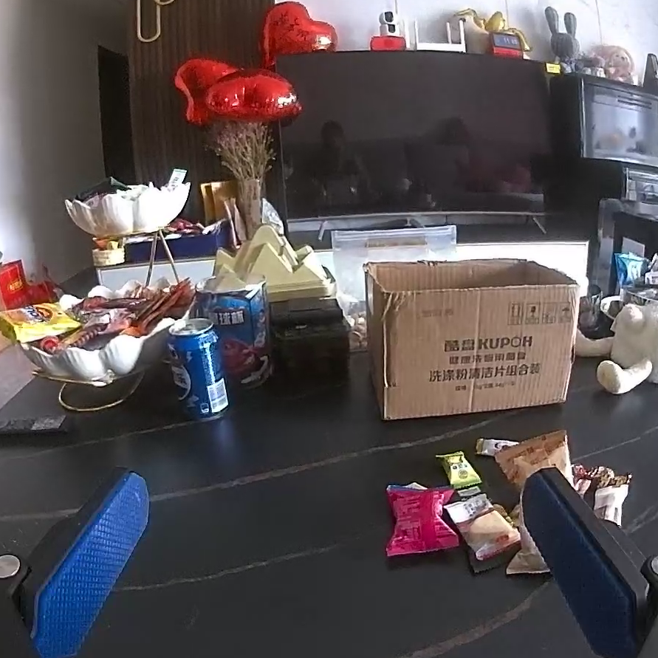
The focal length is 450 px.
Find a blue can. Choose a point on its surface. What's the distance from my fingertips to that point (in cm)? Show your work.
Where the fingertips would meet: pixel (333, 459), depth ~ 13.1 cm
Blue can: pixel (199, 371), depth ~ 50.0 cm
Ahead = object depth - fingertip depth = 50.0 - 13.1 = 36.9 cm
Right of the fingertips ~ -15.4 cm
Down from the fingertips ~ -0.1 cm
Distance = sqrt(ahead**2 + right**2 + down**2) = sqrt(36.9**2 + (-15.4)**2 + (-0.1)**2) = 40.0 cm
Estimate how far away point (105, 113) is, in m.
3.342
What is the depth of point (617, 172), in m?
1.375
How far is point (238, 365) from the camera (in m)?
0.581
